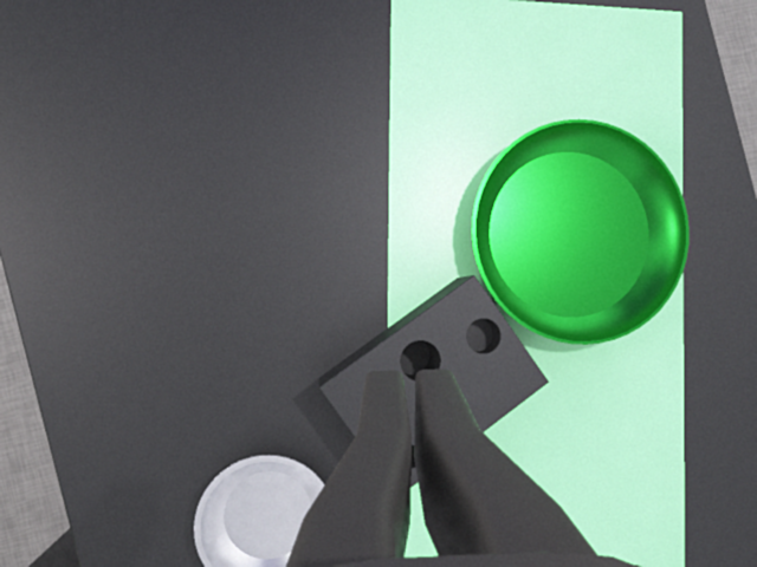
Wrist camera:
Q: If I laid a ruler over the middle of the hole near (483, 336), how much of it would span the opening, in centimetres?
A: 2
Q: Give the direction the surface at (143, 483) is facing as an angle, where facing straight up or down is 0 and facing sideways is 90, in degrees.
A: 0
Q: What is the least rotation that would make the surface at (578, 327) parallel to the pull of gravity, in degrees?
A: 49
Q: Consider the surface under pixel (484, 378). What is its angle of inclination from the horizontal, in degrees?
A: 0
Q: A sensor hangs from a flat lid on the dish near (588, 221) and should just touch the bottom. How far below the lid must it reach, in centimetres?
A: 2
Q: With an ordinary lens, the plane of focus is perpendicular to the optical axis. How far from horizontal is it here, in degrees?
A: 6
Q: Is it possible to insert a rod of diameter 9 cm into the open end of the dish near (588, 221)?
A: Yes.
